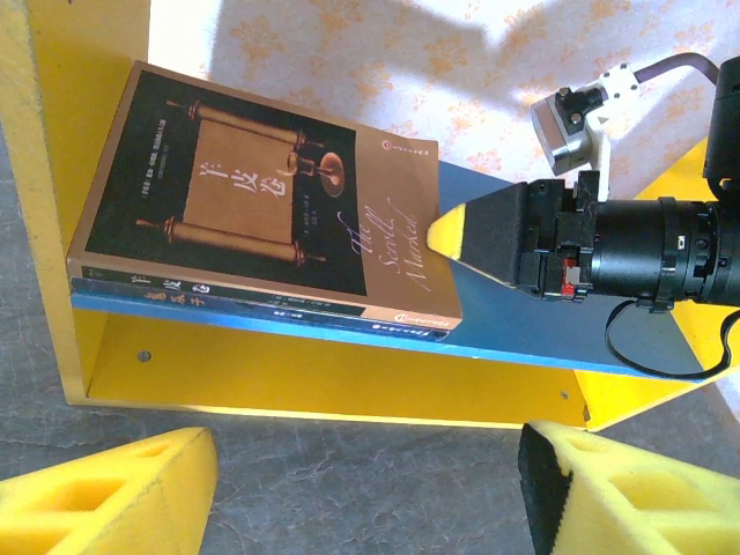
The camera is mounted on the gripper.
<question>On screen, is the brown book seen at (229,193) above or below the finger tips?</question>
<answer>Above.</answer>
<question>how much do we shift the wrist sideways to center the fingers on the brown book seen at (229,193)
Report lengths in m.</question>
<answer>0.079 metres to the left.</answer>
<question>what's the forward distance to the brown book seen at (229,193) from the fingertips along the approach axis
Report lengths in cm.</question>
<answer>17.8 centimetres.</answer>
